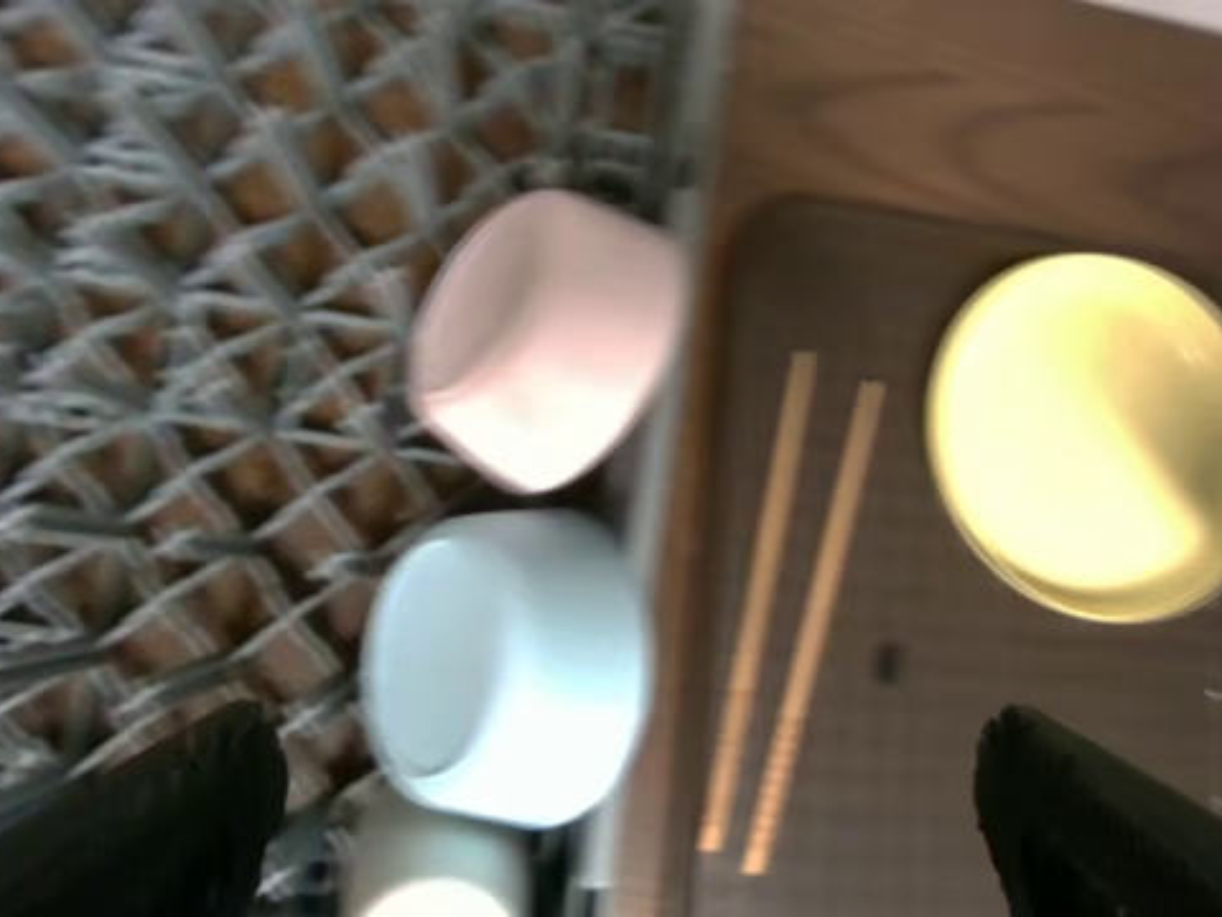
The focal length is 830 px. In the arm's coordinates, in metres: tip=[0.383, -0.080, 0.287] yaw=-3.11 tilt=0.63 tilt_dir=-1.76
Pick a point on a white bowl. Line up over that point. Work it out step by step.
White bowl: at (507, 653)
Where the gripper would land: (531, 649)
Offset right in the picture ≈ -0.007 m
Offset up in the picture ≈ -0.002 m
Picture right, in the arm's axes = (cos(yaw), sin(yaw)) = (cos(-3.11), sin(-3.11)) = (-1.000, -0.032)
Picture up, in the arm's axes = (-sin(yaw), cos(yaw)) = (0.032, -1.000)
Move = offset right × picture right + offset up × picture up = -0.007 × (-1.000, -0.032) + (-0.002) × (0.032, -1.000) = (0.007, 0.002) m
Goal = tip + move = (0.383, -0.080) + (0.007, 0.002) = (0.390, -0.078) m
Distance to move = √(0.007² + 0.002²) = 0.007 m
Lined up to begin with (within 0.02 m)? 0.007 < 0.02, so yes
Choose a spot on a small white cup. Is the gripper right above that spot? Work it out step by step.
Small white cup: at (548, 327)
Where the gripper would land: (531, 649)
Offset right in the picture ≈ 0.003 m
Offset up in the picture ≈ 0.104 m
Picture right, in the arm's axes = (cos(yaw), sin(yaw)) = (cos(-3.11), sin(-3.11)) = (-1.000, -0.032)
Picture up, in the arm's axes = (-sin(yaw), cos(yaw)) = (0.032, -1.000)
Move = offset right × picture right + offset up × picture up = 0.003 × (-1.000, -0.032) + 0.104 × (0.032, -1.000) = (0.000, -0.104) m
Goal = tip + move = (0.383, -0.080) + (0.000, -0.104) = (0.383, -0.184) m
Distance to move = √(0.000² + (-0.104)²) = 0.104 m
Lined up (within 0.02 m)? 0.104 ≥ 0.02, so no
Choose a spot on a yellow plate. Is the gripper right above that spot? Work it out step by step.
Yellow plate: at (1103, 441)
Where the gripper would land: (531, 649)
Offset right in the picture ≈ 0.298 m
Offset up in the picture ≈ 0.097 m
Picture right, in the arm's axes = (cos(yaw), sin(yaw)) = (cos(-3.11), sin(-3.11)) = (-1.000, -0.032)
Picture up, in the arm's axes = (-sin(yaw), cos(yaw)) = (0.032, -1.000)
Move = offset right × picture right + offset up × picture up = 0.298 × (-1.000, -0.032) + 0.097 × (0.032, -1.000) = (-0.295, -0.107) m
Goal = tip + move = (0.383, -0.080) + (-0.295, -0.107) = (0.088, -0.187) m
Distance to move = √((-0.295)² + (-0.107)²) = 0.314 m
Lined up (within 0.02 m)? 0.314 ≥ 0.02, so no
